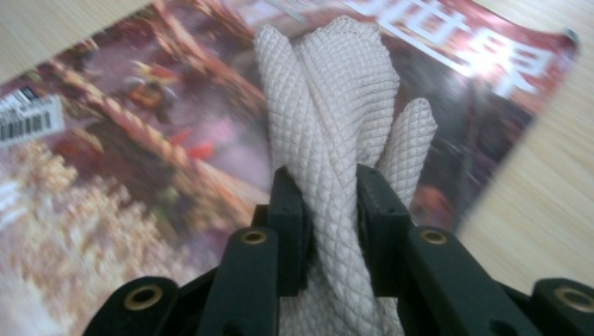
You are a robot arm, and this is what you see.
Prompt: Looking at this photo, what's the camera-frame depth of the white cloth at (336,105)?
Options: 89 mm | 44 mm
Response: 89 mm

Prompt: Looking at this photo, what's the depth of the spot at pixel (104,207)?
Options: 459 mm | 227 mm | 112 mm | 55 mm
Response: 112 mm

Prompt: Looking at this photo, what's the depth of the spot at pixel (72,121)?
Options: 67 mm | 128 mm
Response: 128 mm

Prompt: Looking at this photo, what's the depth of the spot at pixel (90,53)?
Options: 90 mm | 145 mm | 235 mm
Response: 145 mm

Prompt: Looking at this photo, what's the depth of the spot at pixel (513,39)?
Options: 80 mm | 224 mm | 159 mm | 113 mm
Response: 159 mm

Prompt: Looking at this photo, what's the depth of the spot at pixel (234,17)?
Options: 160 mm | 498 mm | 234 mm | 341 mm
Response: 160 mm

